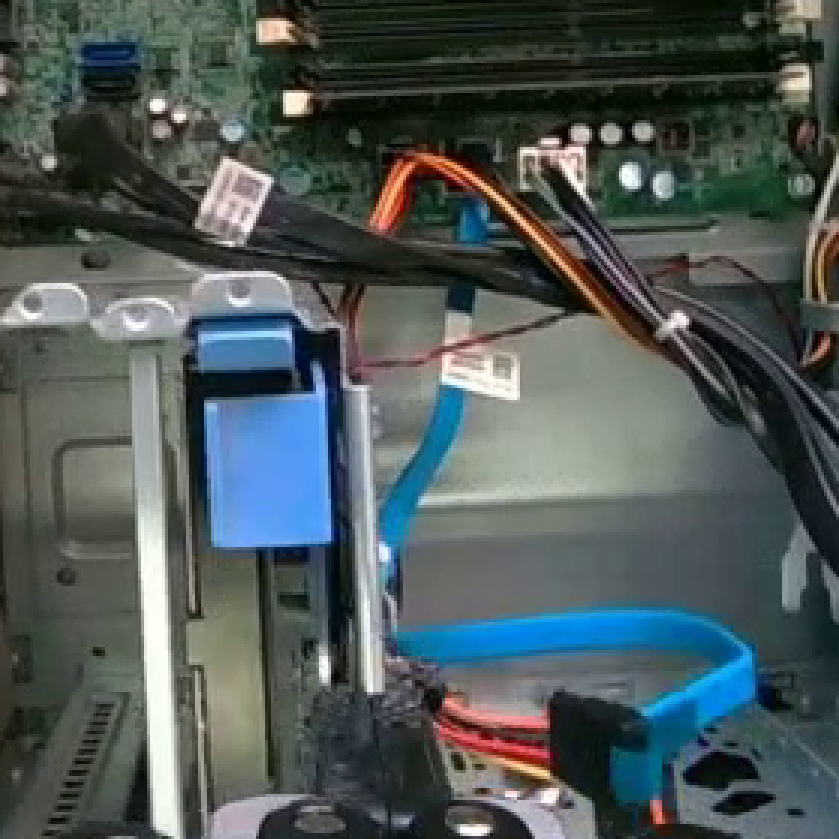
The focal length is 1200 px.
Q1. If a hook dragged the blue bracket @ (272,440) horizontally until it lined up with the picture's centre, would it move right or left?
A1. right

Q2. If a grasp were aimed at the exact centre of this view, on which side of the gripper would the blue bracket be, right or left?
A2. left

